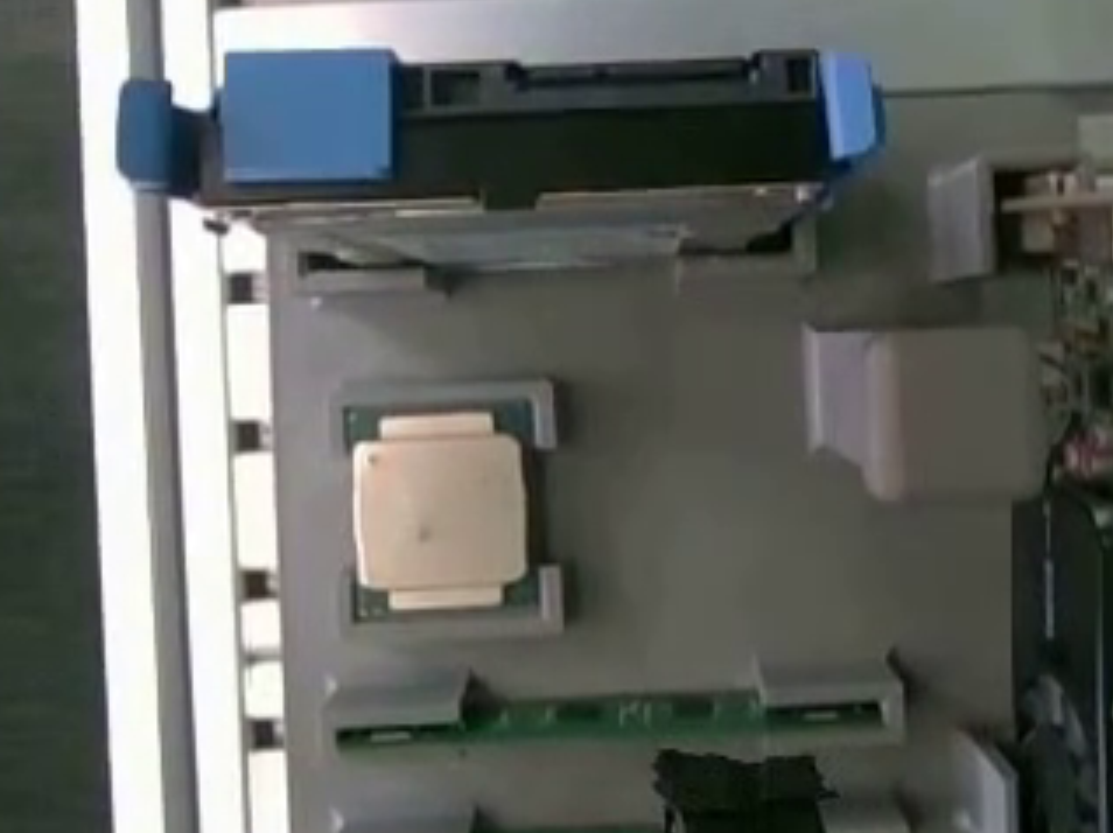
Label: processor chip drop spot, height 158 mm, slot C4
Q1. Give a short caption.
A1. Computer components arranged in grey holders on a flat grey surface.

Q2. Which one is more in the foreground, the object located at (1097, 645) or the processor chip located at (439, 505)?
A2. object located at (1097, 645)

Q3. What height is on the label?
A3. 158 mm

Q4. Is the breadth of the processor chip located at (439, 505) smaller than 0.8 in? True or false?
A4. False.

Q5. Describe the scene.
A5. Computer parts sit in grey holders on a flat grey surface. A black and blue drive-like unit is at the top, with a metal-topped processor chip and a long green circuit board below it. More electronic parts are partly visible along the right edge.

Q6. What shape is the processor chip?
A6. Roughly square

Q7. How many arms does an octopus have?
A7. Eight

